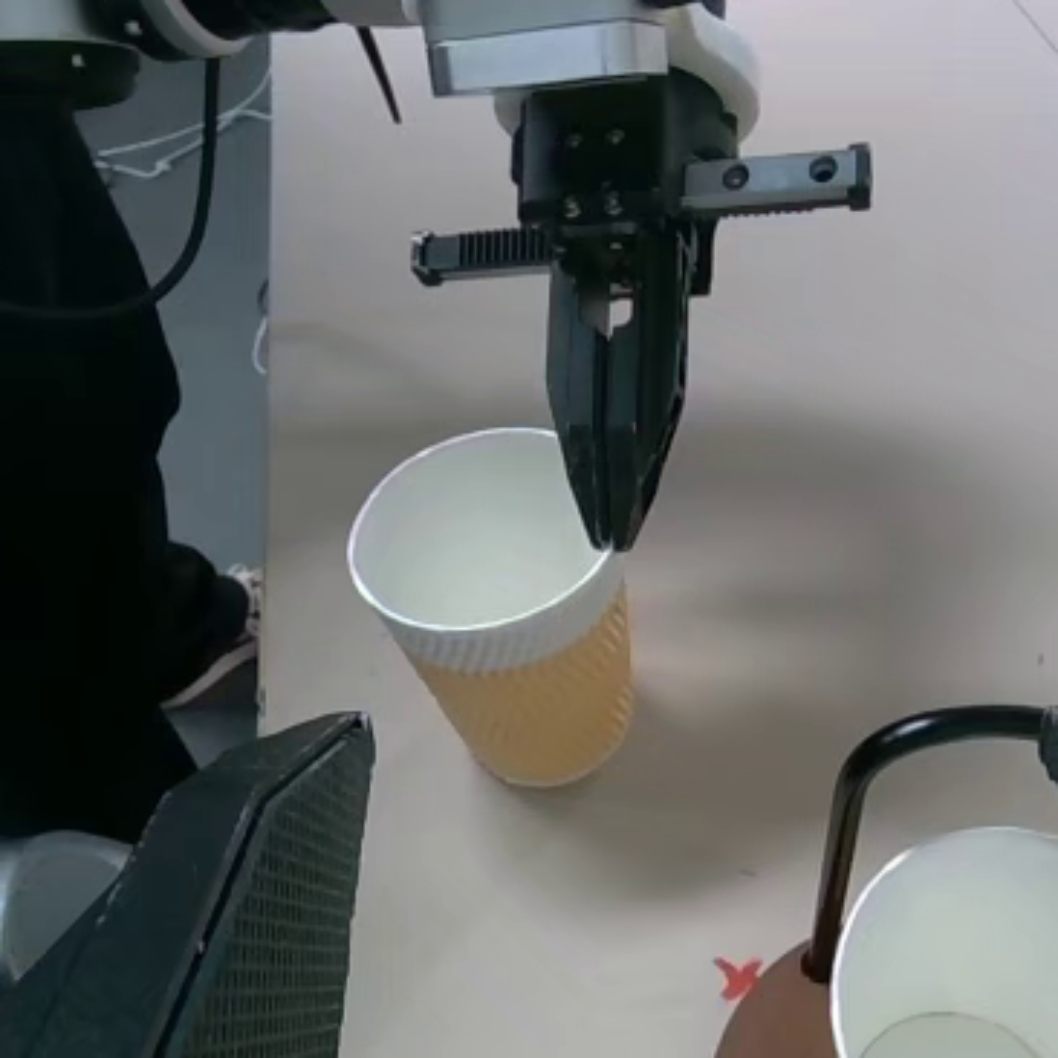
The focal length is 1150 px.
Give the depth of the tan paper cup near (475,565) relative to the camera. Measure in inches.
12.8 in

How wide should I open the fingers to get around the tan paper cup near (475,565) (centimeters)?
5.8 cm

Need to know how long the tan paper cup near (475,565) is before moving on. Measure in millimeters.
105 mm

